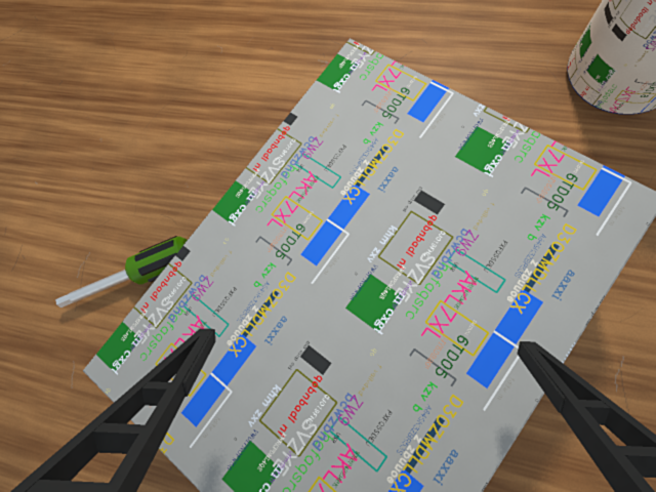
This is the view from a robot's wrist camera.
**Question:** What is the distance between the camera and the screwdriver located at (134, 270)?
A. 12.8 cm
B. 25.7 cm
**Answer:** B. 25.7 cm

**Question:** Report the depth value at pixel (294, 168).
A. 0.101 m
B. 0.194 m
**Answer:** B. 0.194 m

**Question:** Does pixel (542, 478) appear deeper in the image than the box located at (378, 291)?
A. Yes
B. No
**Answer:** A. Yes

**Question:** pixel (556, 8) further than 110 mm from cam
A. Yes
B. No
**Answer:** A. Yes

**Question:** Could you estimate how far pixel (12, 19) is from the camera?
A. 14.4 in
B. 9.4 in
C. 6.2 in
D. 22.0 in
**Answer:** A. 14.4 in

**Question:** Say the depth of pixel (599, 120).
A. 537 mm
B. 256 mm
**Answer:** B. 256 mm

